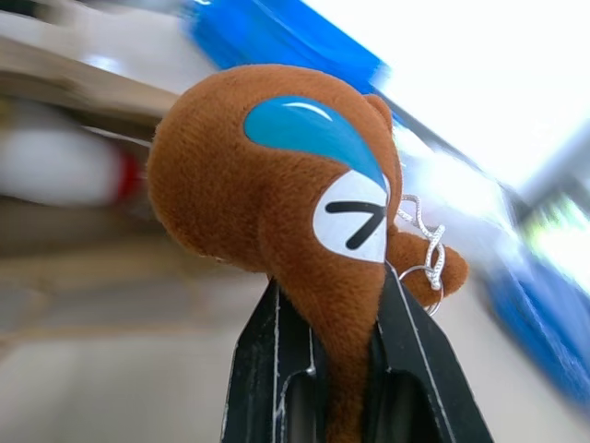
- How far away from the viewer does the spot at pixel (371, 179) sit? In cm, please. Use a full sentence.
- In this image, the depth of the spot at pixel (371, 179) is roughly 6.8 cm.
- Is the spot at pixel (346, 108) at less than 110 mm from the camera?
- Yes.
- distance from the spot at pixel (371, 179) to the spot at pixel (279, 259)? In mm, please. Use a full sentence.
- The real-world distance between the spot at pixel (371, 179) and the spot at pixel (279, 259) is approximately 23 mm.
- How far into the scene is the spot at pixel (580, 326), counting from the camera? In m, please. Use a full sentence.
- Measured from the camera, the spot at pixel (580, 326) is 0.364 m away.
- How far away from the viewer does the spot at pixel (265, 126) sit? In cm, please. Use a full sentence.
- In camera coordinates, the spot at pixel (265, 126) has a depth of 6.9 cm.
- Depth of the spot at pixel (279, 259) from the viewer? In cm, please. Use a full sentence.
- The range from the camera to the spot at pixel (279, 259) is 6.4 cm.
